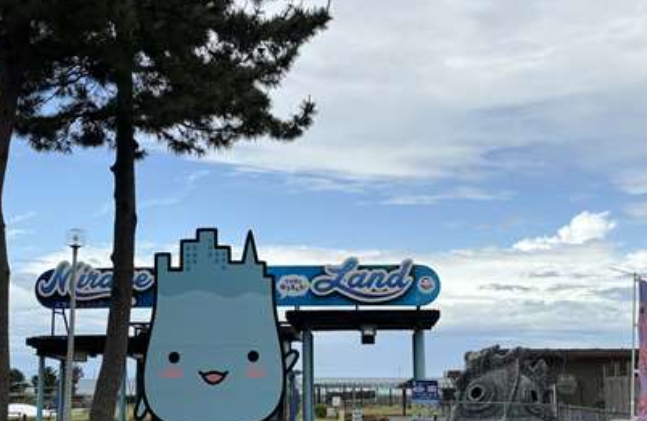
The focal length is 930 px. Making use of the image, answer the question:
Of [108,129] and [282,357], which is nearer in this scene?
[108,129]

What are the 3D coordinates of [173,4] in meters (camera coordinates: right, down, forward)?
(-2.58, -3.53, 16.09)

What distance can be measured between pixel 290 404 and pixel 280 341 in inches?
155

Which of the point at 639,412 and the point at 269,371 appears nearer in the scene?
the point at 639,412

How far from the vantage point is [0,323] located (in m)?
13.2

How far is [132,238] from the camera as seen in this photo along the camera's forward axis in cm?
1949

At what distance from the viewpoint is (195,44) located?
17279mm

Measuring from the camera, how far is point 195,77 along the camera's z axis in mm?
17358

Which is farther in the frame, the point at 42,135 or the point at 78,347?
the point at 78,347

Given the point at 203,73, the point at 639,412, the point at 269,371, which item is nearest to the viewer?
the point at 639,412

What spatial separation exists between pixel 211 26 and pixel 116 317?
6201 millimetres

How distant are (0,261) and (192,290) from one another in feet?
56.3

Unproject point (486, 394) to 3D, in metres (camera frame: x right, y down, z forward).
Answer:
(5.48, 6.21, 31.41)

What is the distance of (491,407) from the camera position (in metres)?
29.5

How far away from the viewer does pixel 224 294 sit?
99.3 feet

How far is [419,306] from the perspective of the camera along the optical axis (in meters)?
32.2

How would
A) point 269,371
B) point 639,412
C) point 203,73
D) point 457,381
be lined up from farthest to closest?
1. point 457,381
2. point 269,371
3. point 203,73
4. point 639,412

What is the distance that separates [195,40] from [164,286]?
15067mm

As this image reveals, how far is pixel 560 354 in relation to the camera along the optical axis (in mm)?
41312

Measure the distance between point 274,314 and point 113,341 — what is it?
457 inches

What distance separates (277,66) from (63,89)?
4626 mm

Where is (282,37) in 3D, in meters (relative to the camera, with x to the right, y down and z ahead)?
(-0.86, -3.54, 19.37)

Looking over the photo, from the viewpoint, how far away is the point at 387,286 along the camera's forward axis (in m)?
32.0
